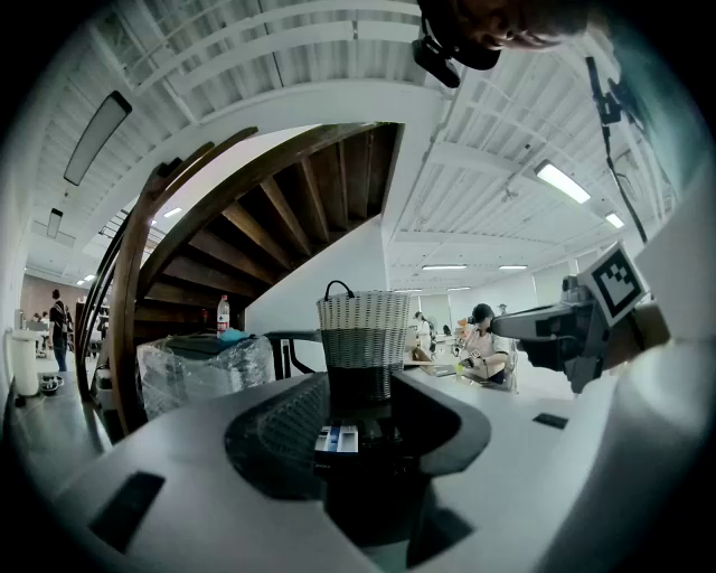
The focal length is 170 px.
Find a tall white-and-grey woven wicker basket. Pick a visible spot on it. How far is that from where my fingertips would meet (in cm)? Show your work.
Where the fingertips would meet: at (368, 364), depth ~ 11.0 cm
Tall white-and-grey woven wicker basket: at (364, 327), depth ~ 60.9 cm
Forward = object depth - fingertip depth = 60.9 - 11.0 = 49.9 cm
Right of the fingertips ~ 1.7 cm
Down from the fingertips ~ 9.4 cm
Straight-line distance = sqrt(forward**2 + right**2 + down**2) = sqrt(49.9**2 + 1.7**2 + 9.4**2) = 50.8 cm
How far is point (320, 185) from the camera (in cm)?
131.5
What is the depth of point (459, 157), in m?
1.138
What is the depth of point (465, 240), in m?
3.002
